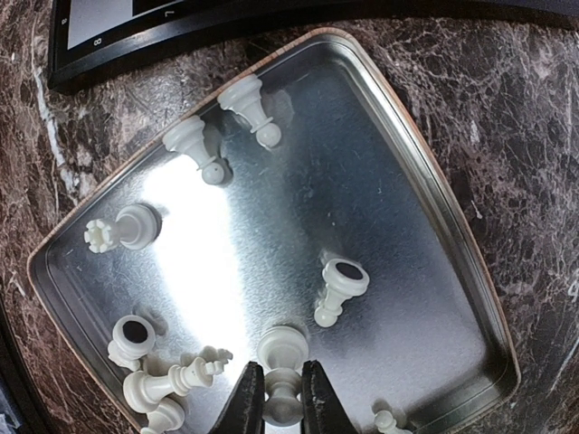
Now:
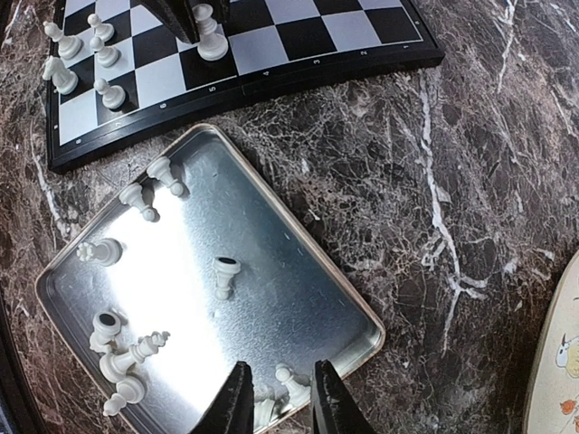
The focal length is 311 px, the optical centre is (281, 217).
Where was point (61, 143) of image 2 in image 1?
[71, 45]
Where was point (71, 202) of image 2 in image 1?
[83, 140]
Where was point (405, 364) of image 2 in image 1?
[512, 405]
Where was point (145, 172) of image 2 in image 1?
[214, 99]
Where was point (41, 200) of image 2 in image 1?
[39, 133]
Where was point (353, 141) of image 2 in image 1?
[533, 111]
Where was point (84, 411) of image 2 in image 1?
[100, 419]
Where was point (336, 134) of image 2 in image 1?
[515, 95]
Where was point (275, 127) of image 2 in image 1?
[437, 60]
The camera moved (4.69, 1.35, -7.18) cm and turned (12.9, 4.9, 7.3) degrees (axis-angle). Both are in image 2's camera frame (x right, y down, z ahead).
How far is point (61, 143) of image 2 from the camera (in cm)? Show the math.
Match in image 1: (71, 45)
Lens distortion: too large to triangulate
Depth by eye ≈ 16.8 cm
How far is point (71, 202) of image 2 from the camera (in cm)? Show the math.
Match in image 1: (83, 140)
Lens distortion: too large to triangulate
Depth by eye ≈ 18.1 cm
